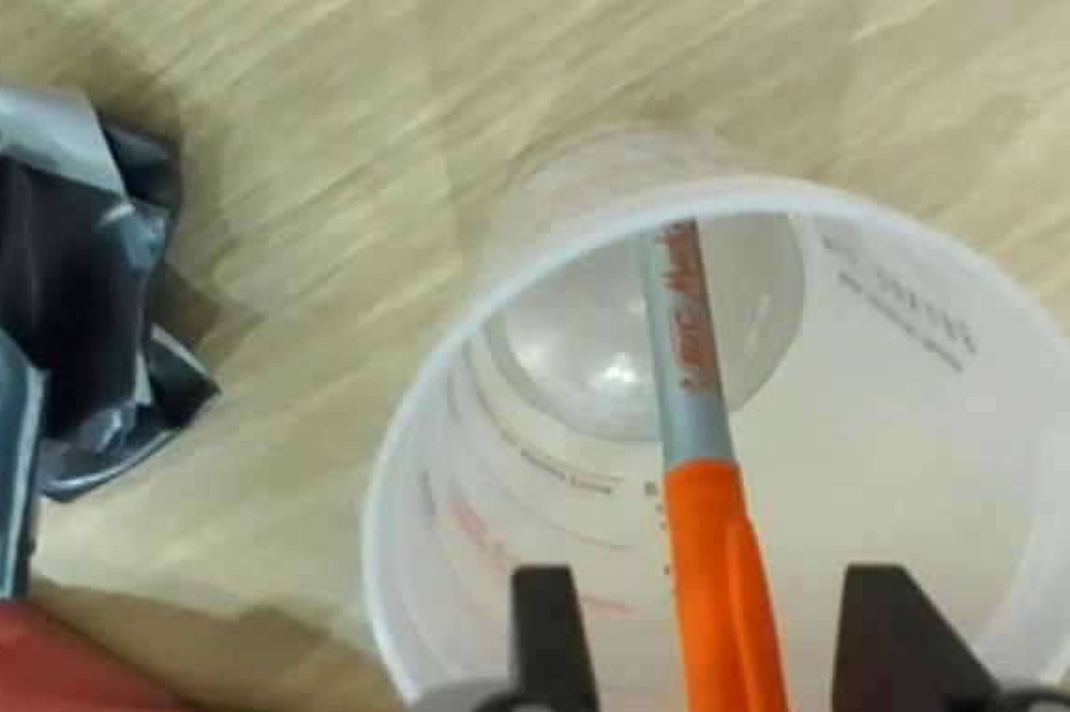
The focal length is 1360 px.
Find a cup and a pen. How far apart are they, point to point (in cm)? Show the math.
Cup: at (911, 447), depth ~ 21.7 cm
Pen: at (711, 559), depth ~ 20.0 cm
Difference across the image ~ 3.9 cm
Depth difference = 21.7 - 20.0 = 1.7 cm
Straight-line distance = sqrt(difference across the image**2 + depth difference**2) = sqrt(3.9**2 + 1.7**2) = 4.3 cm
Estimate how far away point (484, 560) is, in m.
0.213
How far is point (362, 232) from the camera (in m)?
0.262
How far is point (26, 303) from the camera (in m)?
0.243
